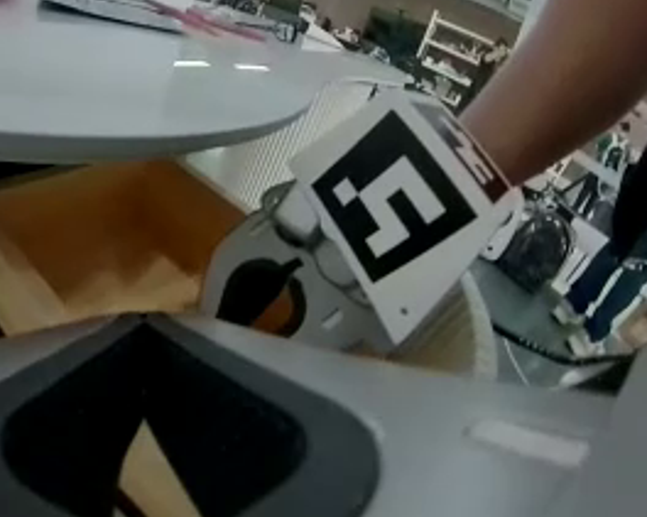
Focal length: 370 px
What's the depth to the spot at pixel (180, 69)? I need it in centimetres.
Approximately 19.0 cm
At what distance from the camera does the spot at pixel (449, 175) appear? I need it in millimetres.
Approximately 141 mm
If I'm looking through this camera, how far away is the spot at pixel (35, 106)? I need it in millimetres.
Approximately 92 mm
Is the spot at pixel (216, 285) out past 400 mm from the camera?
No
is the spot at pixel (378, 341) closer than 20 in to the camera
Yes
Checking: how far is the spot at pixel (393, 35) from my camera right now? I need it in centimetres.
Approximately 536.1 cm
